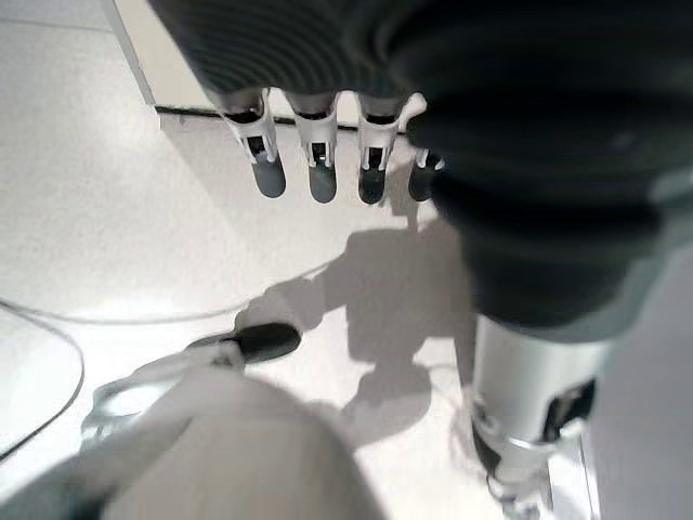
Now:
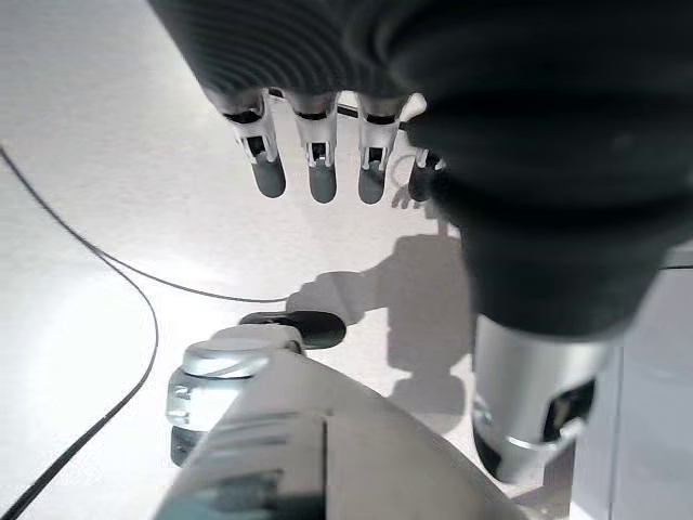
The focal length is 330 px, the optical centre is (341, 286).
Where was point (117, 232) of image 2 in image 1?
[31, 284]
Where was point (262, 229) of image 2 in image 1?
[191, 251]
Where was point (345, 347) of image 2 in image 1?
[301, 352]
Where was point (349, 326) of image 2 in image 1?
[306, 332]
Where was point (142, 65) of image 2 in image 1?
[30, 107]
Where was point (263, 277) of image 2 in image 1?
[201, 300]
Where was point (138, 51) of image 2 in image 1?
[23, 94]
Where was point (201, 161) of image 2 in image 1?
[112, 194]
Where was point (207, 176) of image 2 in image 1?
[120, 207]
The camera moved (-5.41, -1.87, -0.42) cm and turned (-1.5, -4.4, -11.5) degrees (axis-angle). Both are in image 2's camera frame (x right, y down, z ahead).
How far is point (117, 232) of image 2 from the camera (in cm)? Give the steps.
Same point in image 1: (31, 284)
Lens distortion: small
Without the rotation = (31, 284) rotated by (1.5, 4.4, 11.5) degrees = (82, 220)
Shift in x = 82 - 117 = -35 px
Pixels from centre = 82 - 341 = -259 px
Depth = (focal length · move right - pixels from centre · move ahead) / shift = (330 · (-5.41) - (-259) · (-0.42)) / (-35) = (-1785.3 - 108.78) / (-35) = -1894.08 / (-35) = 54.1 cm
